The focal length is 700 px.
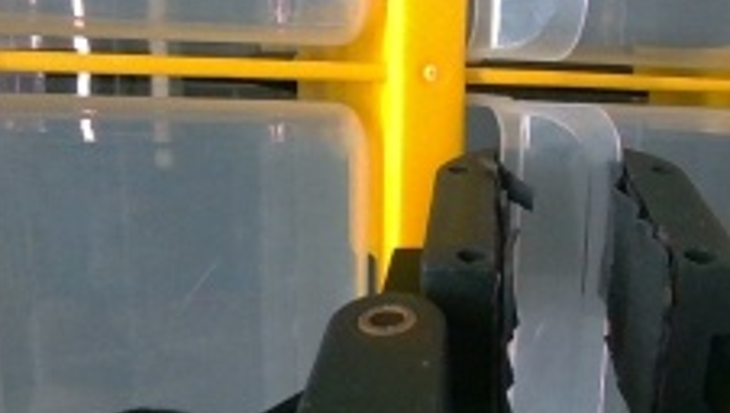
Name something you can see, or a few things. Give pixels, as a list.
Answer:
- clear drawer handle (557, 285)

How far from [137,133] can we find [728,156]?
9.1 centimetres

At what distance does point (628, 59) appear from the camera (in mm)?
99

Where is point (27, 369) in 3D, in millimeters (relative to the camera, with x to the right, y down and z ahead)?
(-42, 21, 98)

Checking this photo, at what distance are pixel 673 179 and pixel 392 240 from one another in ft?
0.138

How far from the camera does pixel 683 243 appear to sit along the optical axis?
73 millimetres

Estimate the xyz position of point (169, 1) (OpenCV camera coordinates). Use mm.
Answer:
(-25, -27, 97)

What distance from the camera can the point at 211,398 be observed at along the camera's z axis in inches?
3.75

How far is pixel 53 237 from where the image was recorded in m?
0.101

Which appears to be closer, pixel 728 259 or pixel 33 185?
pixel 728 259

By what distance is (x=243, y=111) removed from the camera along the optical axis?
103 mm

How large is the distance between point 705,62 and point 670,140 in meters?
0.016

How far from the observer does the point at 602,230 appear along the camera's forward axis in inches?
3.60

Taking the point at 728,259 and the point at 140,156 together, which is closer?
the point at 728,259

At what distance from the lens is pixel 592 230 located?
91 millimetres

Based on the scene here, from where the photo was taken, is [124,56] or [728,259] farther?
[124,56]

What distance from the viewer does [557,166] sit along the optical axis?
0.090m

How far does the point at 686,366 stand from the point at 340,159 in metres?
0.058
